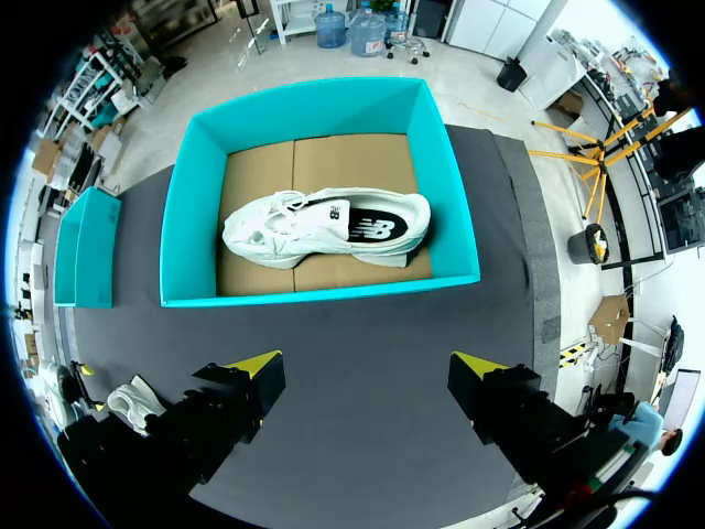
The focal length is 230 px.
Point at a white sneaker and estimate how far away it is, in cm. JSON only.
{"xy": [376, 225], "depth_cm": 30.4}
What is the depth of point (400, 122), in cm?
34.5
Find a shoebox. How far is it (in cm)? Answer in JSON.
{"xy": [366, 131], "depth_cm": 36.8}
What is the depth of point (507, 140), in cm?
40.2
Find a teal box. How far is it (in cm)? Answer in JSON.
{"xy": [356, 105], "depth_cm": 29.6}
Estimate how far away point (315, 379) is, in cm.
33.0
